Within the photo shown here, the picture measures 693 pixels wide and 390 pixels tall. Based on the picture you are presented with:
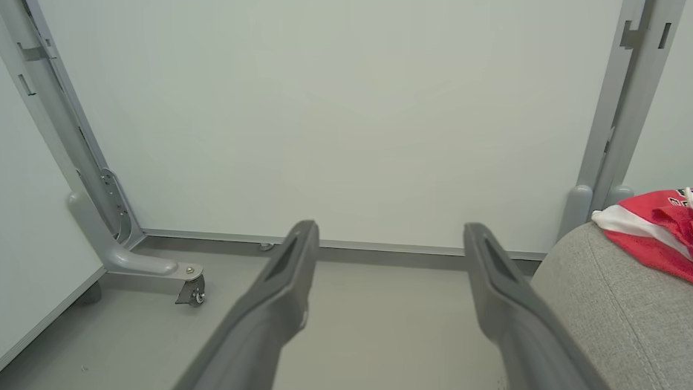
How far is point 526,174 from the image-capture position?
2.079 feet

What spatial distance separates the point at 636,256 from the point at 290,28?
1.890ft

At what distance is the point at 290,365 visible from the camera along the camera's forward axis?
635 millimetres

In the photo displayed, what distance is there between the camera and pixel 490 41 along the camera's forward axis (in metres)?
0.555

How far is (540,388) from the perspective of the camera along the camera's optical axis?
0.057 meters

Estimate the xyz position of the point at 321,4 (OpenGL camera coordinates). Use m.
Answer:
(-0.035, 0.293, -0.594)

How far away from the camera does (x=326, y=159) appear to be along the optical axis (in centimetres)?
72.1

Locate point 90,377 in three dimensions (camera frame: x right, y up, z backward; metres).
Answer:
(-0.471, -0.336, -0.662)

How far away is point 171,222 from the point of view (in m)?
0.905

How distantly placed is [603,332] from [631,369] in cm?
4.0

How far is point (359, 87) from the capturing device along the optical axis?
2.098 feet

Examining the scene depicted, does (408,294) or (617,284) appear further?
(408,294)

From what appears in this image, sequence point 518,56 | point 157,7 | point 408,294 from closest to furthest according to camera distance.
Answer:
point 518,56
point 157,7
point 408,294

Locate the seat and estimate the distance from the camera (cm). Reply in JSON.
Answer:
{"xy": [646, 353], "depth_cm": 23.0}

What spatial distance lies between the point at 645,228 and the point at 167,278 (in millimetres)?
825

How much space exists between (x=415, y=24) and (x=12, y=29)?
0.669m

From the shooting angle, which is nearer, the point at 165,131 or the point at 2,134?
the point at 2,134

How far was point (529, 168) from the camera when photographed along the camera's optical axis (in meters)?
0.628
